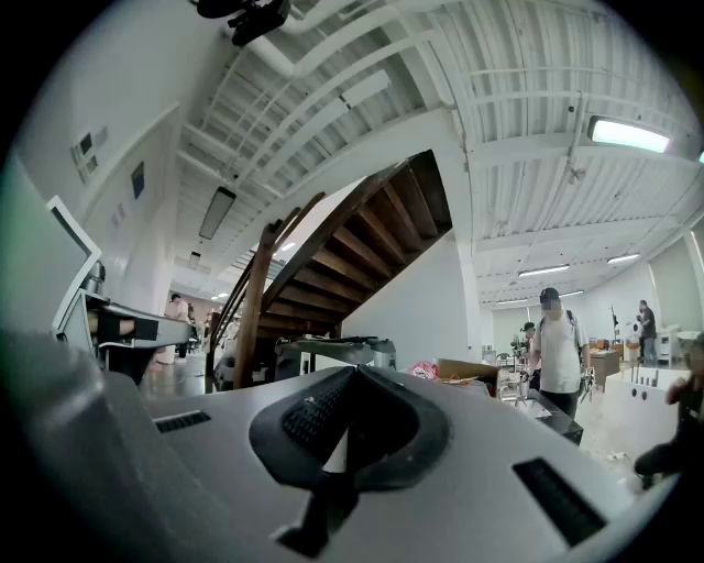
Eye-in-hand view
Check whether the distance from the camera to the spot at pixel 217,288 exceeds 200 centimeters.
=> yes
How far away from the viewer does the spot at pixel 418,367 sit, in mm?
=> 971
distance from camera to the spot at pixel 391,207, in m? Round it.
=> 1.60
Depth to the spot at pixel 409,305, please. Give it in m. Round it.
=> 2.31
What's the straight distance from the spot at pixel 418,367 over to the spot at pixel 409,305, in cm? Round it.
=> 140
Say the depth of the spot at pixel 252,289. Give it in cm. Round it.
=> 183
